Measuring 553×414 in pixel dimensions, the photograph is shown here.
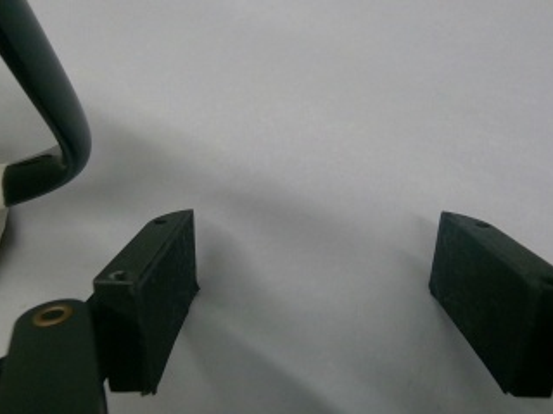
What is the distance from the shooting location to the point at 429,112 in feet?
0.446

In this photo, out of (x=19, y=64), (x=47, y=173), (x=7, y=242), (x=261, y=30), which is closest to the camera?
(x=19, y=64)

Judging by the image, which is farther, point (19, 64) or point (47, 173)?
point (47, 173)

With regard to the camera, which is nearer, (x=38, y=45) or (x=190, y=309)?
(x=38, y=45)

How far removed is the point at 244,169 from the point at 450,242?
68mm

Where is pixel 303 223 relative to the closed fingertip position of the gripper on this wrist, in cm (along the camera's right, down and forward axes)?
(-0.1, -0.2, 0.1)

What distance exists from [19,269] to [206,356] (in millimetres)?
61

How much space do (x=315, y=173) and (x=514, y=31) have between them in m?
0.116

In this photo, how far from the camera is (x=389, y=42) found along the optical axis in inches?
6.20

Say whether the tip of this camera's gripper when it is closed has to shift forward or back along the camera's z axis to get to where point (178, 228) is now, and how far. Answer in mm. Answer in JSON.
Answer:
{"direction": "back", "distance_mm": 33}

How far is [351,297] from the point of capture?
4.01 inches

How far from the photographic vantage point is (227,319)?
0.326 ft

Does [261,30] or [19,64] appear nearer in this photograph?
[19,64]

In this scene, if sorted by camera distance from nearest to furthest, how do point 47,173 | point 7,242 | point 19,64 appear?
1. point 19,64
2. point 47,173
3. point 7,242

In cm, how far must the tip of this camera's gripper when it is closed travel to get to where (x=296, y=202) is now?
1.0

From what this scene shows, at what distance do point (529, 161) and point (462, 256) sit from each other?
2.78 inches

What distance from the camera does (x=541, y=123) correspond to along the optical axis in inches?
5.24

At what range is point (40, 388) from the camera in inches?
1.79

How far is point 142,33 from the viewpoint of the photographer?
0.162 meters

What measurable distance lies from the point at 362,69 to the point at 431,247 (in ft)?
0.256

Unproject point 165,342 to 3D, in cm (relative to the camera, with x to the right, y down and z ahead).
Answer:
(-2.1, 2.5, 7.0)

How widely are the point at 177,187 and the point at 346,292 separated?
0.204 feet

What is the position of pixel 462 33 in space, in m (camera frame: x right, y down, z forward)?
(0.080, -0.075, 0.160)

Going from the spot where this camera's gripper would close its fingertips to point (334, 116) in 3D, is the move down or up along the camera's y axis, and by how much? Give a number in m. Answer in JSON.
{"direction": "up", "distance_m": 0.039}

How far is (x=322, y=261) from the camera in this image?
0.107 m

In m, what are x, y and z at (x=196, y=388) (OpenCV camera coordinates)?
(-0.019, 0.044, 0.091)

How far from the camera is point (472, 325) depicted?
7.4cm
